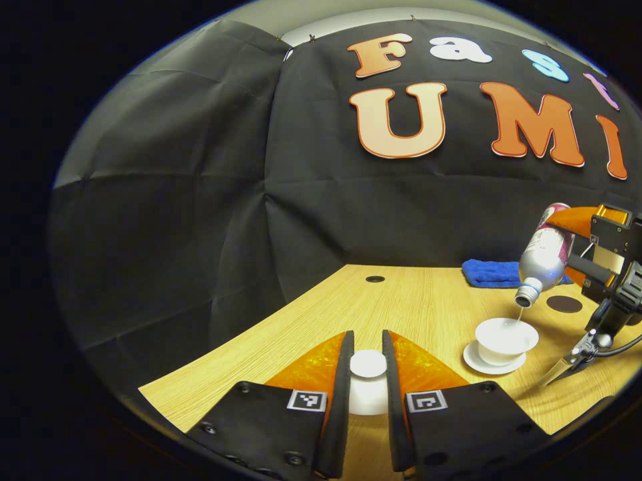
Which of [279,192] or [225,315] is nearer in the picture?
[225,315]

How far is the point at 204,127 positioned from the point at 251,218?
1.194 ft

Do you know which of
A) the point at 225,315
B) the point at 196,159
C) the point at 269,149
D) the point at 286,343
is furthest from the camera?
the point at 269,149

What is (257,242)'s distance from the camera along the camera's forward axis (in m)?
0.697

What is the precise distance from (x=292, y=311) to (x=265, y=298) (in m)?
0.350

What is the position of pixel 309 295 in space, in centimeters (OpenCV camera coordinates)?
(-3.0, 14.7, 49.2)

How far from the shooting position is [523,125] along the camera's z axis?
31.4 centimetres

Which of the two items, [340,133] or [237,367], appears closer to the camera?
[237,367]

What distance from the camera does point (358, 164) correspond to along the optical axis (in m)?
0.634

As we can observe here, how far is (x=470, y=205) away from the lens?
50.6 cm

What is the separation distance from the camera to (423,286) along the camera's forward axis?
1.617 ft

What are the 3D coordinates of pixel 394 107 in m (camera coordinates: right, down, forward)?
(0.207, -0.488, 0.528)

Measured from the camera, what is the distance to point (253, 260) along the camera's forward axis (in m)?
0.678

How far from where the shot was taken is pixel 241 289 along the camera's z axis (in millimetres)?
623

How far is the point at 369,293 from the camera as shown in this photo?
48.8 cm

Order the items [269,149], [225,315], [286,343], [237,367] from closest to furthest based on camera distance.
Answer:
[237,367] < [286,343] < [225,315] < [269,149]

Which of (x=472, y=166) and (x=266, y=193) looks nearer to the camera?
(x=472, y=166)

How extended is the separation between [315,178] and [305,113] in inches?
11.51

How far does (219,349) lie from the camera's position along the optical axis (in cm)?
26.0

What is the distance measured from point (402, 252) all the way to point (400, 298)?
0.256 m

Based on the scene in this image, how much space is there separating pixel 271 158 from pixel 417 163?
1.622 feet

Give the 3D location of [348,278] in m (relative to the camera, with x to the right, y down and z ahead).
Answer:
(0.079, 0.126, 0.615)

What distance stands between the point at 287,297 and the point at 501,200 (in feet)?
2.795
